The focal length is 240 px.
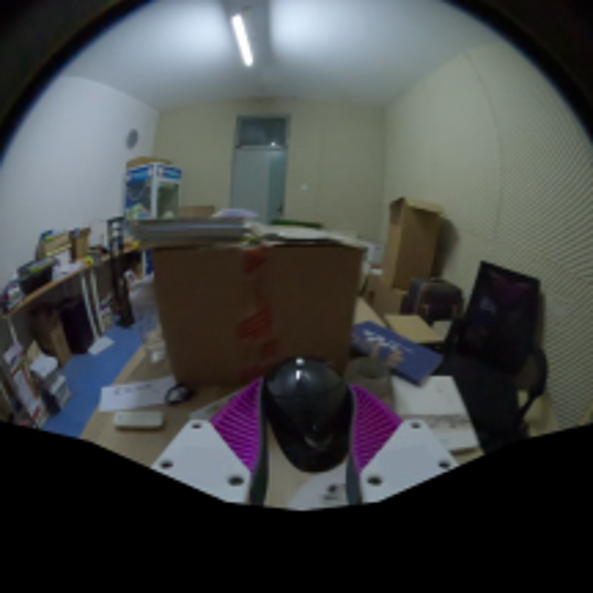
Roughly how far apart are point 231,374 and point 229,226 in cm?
31.7

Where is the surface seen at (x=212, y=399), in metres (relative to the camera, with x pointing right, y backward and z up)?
(-0.182, -0.464, -0.222)

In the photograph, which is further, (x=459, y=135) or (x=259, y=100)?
(x=259, y=100)

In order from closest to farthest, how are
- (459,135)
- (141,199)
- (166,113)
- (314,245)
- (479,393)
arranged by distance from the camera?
(314,245)
(479,393)
(459,135)
(141,199)
(166,113)

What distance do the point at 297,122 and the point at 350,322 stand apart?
154.83 inches

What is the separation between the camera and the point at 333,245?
455 mm

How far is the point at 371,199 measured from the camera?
3.601 m

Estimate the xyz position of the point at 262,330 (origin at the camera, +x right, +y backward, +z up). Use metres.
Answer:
(-0.069, -0.476, -0.069)

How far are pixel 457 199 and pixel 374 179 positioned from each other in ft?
6.944

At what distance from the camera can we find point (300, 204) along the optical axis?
142.42 inches

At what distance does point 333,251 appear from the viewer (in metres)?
0.453

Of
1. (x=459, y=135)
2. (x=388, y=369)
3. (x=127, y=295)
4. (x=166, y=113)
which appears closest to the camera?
(x=388, y=369)

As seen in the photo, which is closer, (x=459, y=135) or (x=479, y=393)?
(x=479, y=393)

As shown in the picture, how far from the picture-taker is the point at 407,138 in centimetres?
244.3

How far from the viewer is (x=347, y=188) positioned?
3545 mm

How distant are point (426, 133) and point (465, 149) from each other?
32.66 inches

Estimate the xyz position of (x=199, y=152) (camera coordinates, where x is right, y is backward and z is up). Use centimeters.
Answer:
(-165.4, -325.2, 240.7)

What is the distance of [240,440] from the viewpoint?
0.089 m

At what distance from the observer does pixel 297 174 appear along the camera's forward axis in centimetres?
346.5

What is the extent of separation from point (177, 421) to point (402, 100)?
13.545 feet

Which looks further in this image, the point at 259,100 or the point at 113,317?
the point at 259,100

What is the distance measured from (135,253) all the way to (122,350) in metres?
1.482

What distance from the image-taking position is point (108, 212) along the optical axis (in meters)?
2.336
